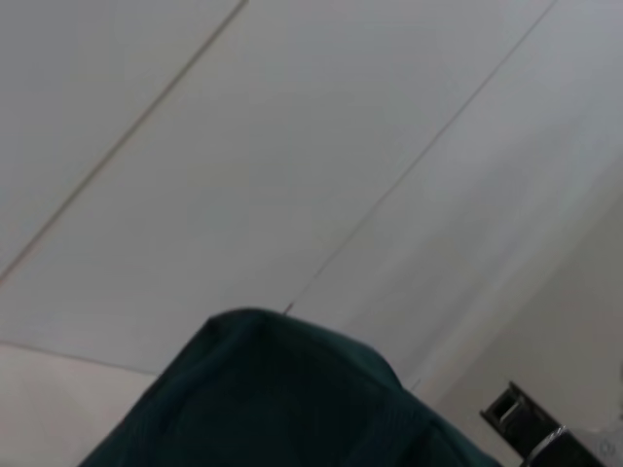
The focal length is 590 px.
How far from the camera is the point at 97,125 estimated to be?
424 millimetres

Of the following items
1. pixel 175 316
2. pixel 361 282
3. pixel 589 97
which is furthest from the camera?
pixel 589 97

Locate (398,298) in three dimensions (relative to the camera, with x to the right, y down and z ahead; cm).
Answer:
(16.1, 10.7, 102.7)

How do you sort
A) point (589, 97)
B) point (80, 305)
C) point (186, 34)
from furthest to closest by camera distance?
point (589, 97)
point (80, 305)
point (186, 34)

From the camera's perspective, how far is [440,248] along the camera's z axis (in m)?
1.018

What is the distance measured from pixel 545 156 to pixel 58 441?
95.7 centimetres

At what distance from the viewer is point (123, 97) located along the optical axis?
423mm

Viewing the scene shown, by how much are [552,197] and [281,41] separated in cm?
97.8

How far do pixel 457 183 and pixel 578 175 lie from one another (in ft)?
1.895

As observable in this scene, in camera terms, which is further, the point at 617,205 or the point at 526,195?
the point at 617,205

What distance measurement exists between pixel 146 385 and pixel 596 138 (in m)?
1.058

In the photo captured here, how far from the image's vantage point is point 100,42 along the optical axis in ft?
1.277

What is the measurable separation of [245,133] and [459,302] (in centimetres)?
89.5

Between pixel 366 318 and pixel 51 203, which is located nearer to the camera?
pixel 51 203

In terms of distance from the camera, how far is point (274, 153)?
57.0 centimetres

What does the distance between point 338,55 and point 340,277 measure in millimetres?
355

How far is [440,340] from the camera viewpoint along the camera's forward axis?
4.505ft

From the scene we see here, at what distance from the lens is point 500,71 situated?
0.782 metres

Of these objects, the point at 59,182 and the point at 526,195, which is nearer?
the point at 59,182

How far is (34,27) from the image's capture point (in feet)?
1.173

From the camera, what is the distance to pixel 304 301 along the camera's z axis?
790 millimetres

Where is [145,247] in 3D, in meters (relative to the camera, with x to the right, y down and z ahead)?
(-0.141, 0.010, 0.526)

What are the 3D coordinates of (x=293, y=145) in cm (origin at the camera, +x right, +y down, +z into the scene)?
(-1.2, -9.0, 58.3)
